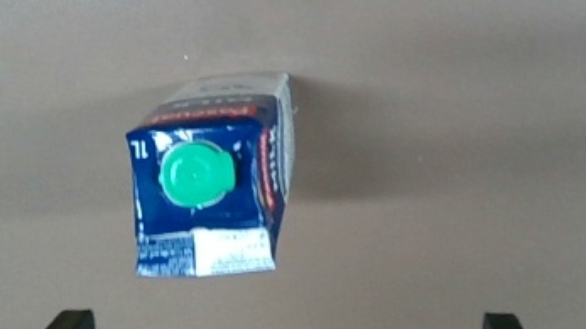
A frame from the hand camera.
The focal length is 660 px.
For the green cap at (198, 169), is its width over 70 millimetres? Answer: no
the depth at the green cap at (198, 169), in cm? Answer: roughly 31.4 centimetres
